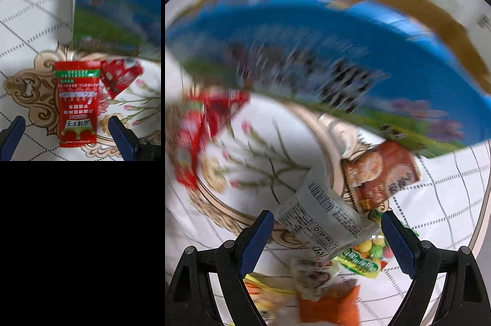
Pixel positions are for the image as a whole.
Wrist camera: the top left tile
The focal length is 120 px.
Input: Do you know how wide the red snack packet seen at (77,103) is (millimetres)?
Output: 54 millimetres
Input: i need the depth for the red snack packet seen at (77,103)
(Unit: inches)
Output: 6.0 inches
